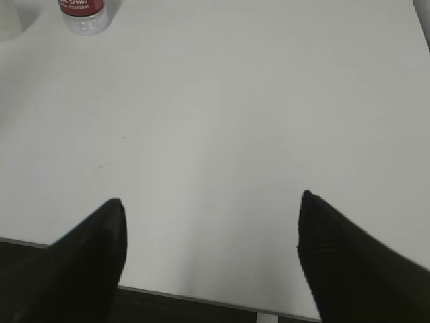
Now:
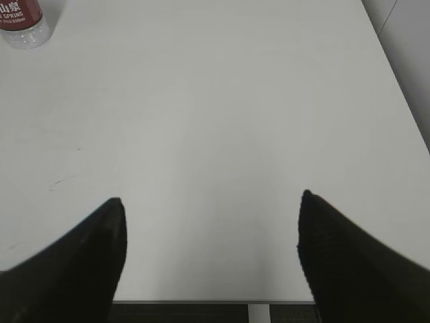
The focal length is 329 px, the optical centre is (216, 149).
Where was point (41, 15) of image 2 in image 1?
[103, 4]
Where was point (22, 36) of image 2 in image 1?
[82, 23]
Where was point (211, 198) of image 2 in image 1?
[236, 202]
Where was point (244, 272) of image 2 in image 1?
[258, 280]
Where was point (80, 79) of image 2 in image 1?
[129, 70]
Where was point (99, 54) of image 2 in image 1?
[150, 49]
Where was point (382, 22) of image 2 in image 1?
out of view
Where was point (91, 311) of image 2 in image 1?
on the gripper
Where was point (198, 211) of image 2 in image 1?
[222, 213]
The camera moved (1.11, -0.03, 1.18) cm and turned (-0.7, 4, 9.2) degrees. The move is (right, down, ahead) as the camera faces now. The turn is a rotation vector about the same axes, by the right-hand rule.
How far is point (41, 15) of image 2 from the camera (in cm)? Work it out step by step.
In image 1: (103, 4)
Lens distortion: small
With the camera's turn undone = (103, 4) rotated by (0.7, -4, -9.2) degrees = (53, 17)
Shift in x = 53 - 41 = 12 px
Pixels from centre = 53 - 216 = -163 px
Depth = (focal length * move right - pixels from centre * move ahead) / shift = (329 * 1.11 - (-163) * 1.18) / 12 = (365.19 - (-192.34)) / 12 = 557.53 / 12 = 46.5 cm
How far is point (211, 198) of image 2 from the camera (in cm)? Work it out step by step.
In image 1: (236, 202)
Lens distortion: small
With the camera's turn undone = (236, 202) rotated by (0.7, -4, -9.2) degrees = (221, 196)
Shift in x = 221 - 211 = 10 px
Pixels from centre = 221 - 216 = 5 px
Depth = (focal length * move right - pixels from centre * move ahead) / shift = (329 * 1.11 - 5 * 1.18) / 10 = (365.19 - 5.9) / 10 = 359.29 / 10 = 35.9 cm
